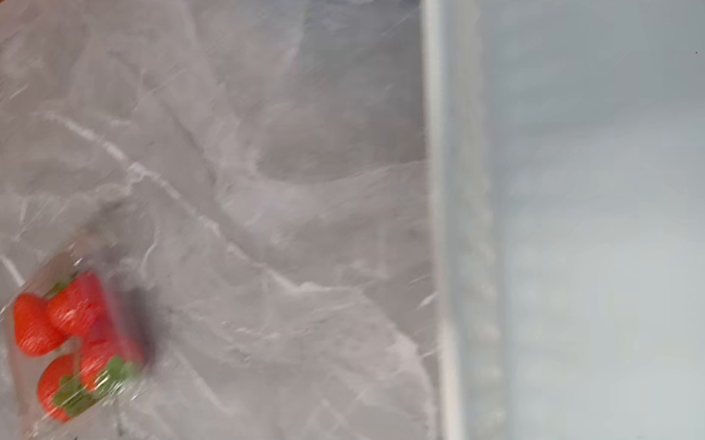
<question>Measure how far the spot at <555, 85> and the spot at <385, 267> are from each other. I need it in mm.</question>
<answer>Taking depth into account, the spot at <555, 85> and the spot at <385, 267> are 106 mm apart.</answer>
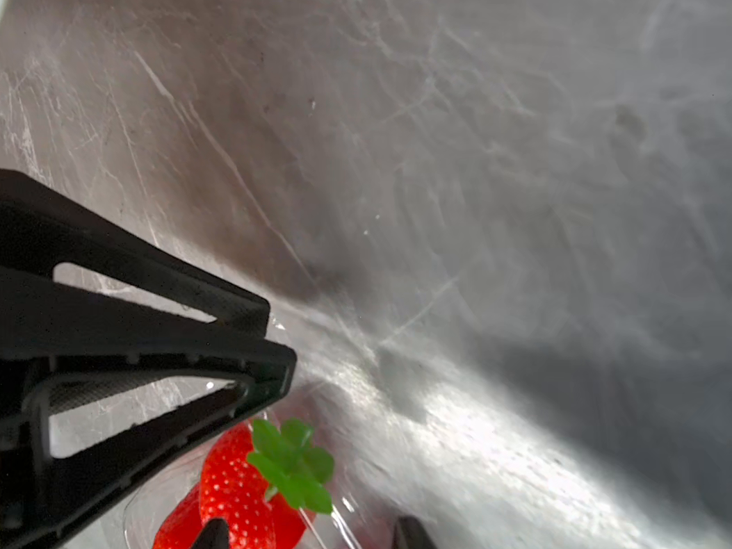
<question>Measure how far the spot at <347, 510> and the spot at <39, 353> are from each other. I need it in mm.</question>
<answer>Taking depth into account, the spot at <347, 510> and the spot at <39, 353> are 114 mm apart.</answer>
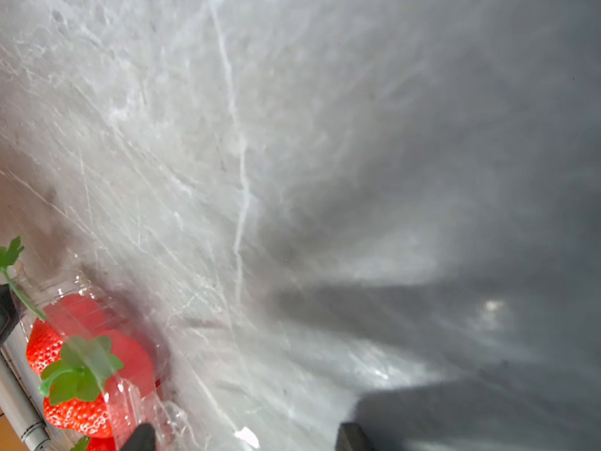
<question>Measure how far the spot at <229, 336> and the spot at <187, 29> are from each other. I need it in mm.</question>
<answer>Taking depth into account, the spot at <229, 336> and the spot at <187, 29> are 85 mm apart.</answer>
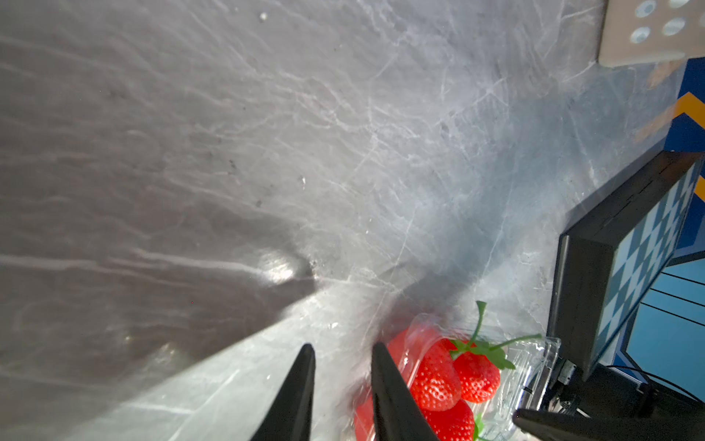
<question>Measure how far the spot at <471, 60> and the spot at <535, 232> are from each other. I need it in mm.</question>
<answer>Taking depth into account, the spot at <471, 60> and the spot at <535, 232> are 156 mm apart.</answer>
